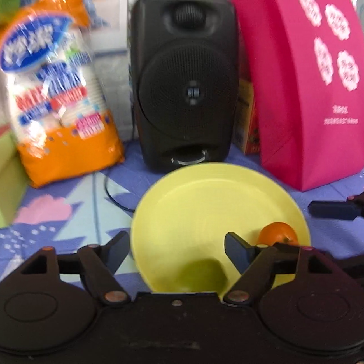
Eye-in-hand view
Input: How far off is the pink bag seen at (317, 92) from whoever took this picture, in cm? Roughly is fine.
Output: 22cm
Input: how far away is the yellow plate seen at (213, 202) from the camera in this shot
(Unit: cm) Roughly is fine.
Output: 25cm
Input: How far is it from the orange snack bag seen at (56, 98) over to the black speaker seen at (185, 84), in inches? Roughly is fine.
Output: 6in
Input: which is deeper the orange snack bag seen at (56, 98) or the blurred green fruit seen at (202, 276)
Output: the orange snack bag
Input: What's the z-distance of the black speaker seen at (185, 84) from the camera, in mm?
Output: 220mm
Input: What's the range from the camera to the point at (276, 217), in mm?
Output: 233mm
